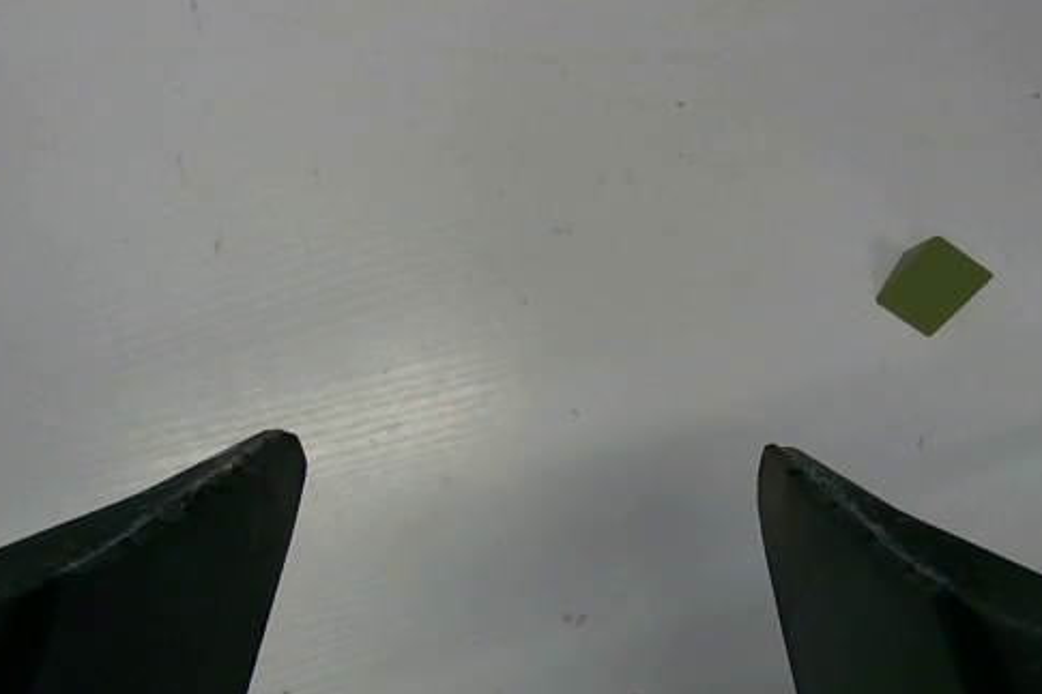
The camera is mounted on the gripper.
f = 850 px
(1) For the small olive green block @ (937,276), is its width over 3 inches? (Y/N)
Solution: N
